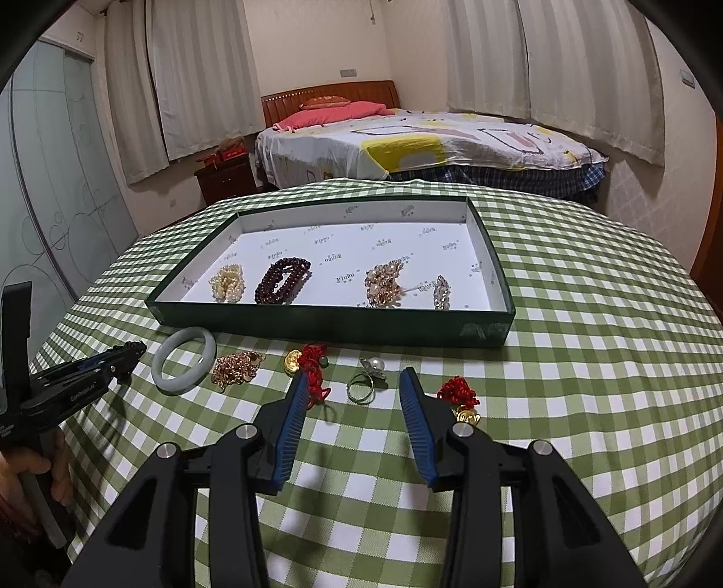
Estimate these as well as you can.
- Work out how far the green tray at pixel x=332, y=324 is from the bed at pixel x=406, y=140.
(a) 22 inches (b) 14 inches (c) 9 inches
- (a) 22 inches
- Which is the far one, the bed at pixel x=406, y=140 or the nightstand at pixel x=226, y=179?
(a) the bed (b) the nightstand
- (b) the nightstand
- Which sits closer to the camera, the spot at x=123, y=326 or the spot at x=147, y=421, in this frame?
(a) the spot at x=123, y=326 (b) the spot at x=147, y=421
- (b) the spot at x=147, y=421
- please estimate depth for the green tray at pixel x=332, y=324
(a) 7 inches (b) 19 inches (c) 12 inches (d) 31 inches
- (a) 7 inches
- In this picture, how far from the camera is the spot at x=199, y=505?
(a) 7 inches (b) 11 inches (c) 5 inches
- (c) 5 inches
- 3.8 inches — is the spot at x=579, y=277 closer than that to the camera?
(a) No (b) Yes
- (a) No
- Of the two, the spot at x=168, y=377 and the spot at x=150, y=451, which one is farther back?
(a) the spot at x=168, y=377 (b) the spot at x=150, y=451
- (a) the spot at x=168, y=377
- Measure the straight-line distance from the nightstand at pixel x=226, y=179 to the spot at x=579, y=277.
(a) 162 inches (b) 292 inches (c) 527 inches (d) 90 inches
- (d) 90 inches
